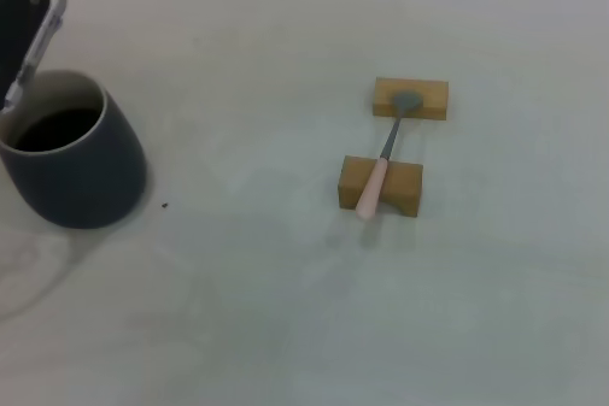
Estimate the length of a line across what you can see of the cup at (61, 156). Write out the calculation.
Physical size ≈ 8.9 cm
Edge pixels: (15, 186), (124, 116)
Apparent size = √((124 - 15)² + (186 - 116)²) = 130 px
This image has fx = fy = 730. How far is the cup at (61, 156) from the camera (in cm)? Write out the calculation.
Distance from the camera = focal length × physical size / apparent size = 730 × 8.9 / 130 = 50.0 cm
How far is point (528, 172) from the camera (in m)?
0.577
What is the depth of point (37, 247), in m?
0.547
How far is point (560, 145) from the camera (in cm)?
59.1
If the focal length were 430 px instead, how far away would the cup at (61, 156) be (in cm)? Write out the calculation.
Distance from the camera = focal length × physical size / apparent size = 430 × 8.9 / 130 = 29.4 cm
